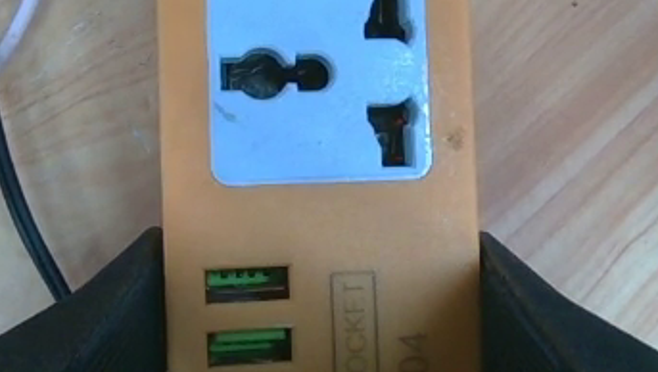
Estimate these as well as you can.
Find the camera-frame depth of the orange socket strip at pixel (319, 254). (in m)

In this image, the depth of the orange socket strip at pixel (319, 254) is roughly 0.127 m.

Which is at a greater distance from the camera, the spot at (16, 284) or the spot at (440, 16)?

Of the spot at (16, 284) and the spot at (440, 16), the more distant from the viewpoint is the spot at (16, 284).

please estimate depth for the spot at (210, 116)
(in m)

The spot at (210, 116) is at a depth of 0.124 m.

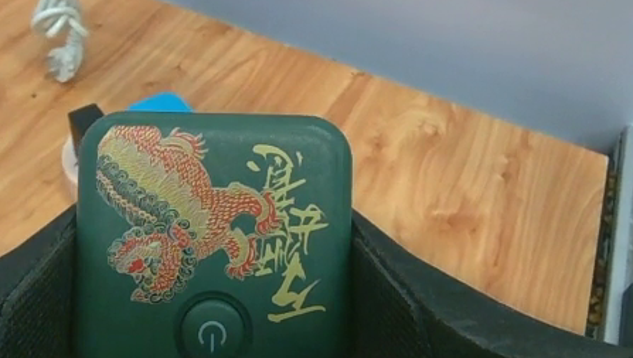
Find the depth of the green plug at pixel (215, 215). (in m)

In this image, the depth of the green plug at pixel (215, 215) is roughly 0.118 m.

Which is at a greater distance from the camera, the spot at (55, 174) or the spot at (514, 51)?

Of the spot at (55, 174) and the spot at (514, 51), the more distant from the viewpoint is the spot at (514, 51).

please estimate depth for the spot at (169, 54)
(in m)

The spot at (169, 54) is at a depth of 0.656 m.

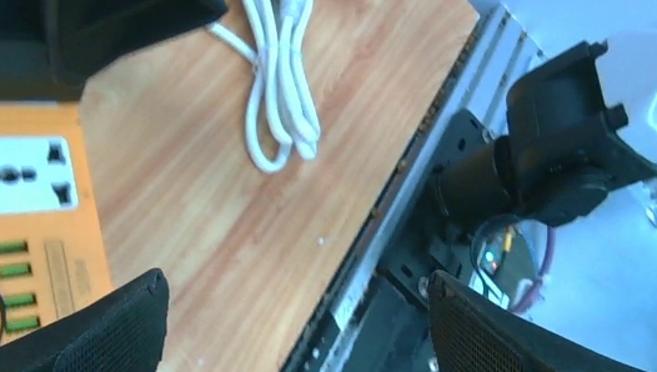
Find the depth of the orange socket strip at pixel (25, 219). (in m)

In this image, the depth of the orange socket strip at pixel (25, 219) is roughly 0.212 m.

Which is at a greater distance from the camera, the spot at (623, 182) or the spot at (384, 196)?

Of the spot at (623, 182) and the spot at (384, 196), the more distant from the viewpoint is the spot at (384, 196).

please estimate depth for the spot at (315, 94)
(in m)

The spot at (315, 94) is at a depth of 0.391 m.

